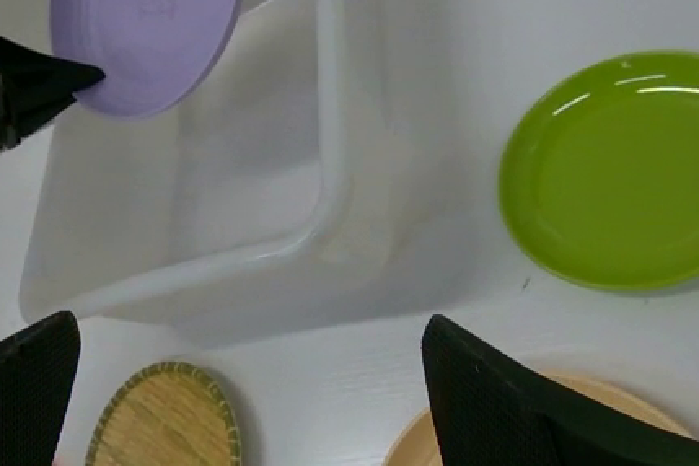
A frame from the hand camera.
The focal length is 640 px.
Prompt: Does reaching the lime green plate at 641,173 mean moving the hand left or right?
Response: right

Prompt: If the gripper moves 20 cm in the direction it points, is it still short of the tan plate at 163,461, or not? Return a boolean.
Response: False

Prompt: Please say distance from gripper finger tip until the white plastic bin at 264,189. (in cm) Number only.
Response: 42.5

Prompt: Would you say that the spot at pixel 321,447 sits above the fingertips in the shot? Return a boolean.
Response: False

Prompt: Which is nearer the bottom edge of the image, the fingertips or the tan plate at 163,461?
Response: The tan plate at 163,461

